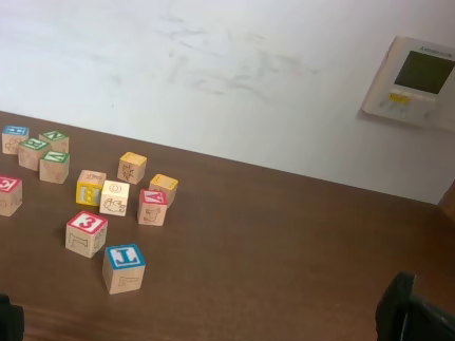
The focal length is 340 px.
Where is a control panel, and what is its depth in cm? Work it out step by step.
Location: (422, 78)
Opposite edges: (406, 122), (427, 41)
Span in the image = √((427 - 406)² + (122 - 41)²) = 84 px
Actual span ≈ 12.6 cm
Depth = focal length · actual span / span in the image = 340 · 12.6 / 84 = 51.0 cm
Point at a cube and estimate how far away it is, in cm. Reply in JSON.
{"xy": [154, 201], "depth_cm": 40.1}
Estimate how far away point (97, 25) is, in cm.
52.9
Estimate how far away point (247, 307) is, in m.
0.333
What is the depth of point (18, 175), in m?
0.437
